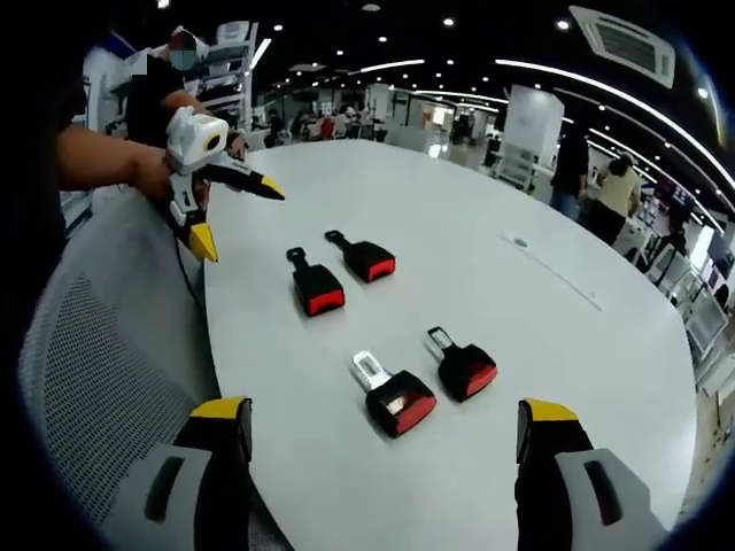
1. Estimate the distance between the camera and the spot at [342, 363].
0.25 meters
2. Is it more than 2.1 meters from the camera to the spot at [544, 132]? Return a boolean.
true
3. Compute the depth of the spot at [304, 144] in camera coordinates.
1.40 meters
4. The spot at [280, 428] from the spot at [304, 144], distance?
1.67 meters
